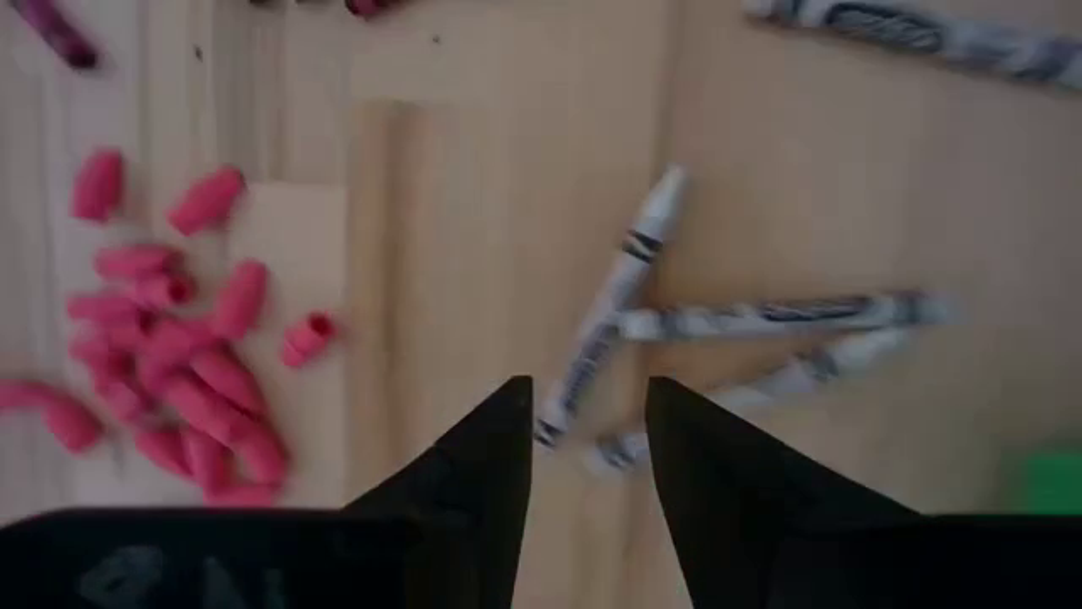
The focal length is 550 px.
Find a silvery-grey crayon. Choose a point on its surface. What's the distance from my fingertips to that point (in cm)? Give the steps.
Where the fingertips would meet: pixel (595, 405), depth ≈ 11.0 cm
Silvery-grey crayon: pixel (888, 310), depth ≈ 14.1 cm
Forward = object depth - fingertip depth = 14.1 - 11.0 = 3.1 cm
Right of the fingertips ≈ 7.9 cm
Down from the fingertips ≈ -1.9 cm
Straight-line distance = √(forward² + right² + down²) = √(3.1² + 7.9² + (-1.9)²) = 8.7 cm
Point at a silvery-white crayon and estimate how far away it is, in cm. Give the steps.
Position in the image: (599, 332)
Edge pixels: (542, 444), (682, 168)
Size in pixels = √((682 - 542)² + (444 - 168)²) = 309 px
True size ≈ 9.0 cm
Depth = focal length · true size / size in pixels = 550 · 9.0 / 309 = 16.0 cm
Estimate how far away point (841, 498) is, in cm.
6.1
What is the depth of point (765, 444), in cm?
7.6
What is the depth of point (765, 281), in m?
0.15
